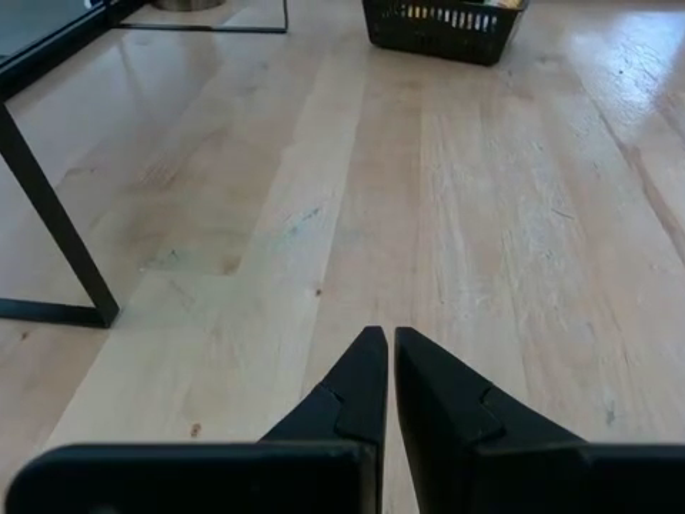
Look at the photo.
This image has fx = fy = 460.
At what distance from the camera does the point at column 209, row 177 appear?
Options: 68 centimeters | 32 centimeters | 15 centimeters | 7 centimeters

32 centimeters

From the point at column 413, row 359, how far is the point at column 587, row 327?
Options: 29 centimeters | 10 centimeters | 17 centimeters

17 centimeters

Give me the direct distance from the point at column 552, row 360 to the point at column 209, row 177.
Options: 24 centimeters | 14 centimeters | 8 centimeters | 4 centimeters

24 centimeters

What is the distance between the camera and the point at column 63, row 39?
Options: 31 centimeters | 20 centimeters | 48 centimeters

48 centimeters

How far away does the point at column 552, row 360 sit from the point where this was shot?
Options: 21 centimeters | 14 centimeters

21 centimeters

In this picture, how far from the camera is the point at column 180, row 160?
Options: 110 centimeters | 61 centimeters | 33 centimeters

33 centimeters

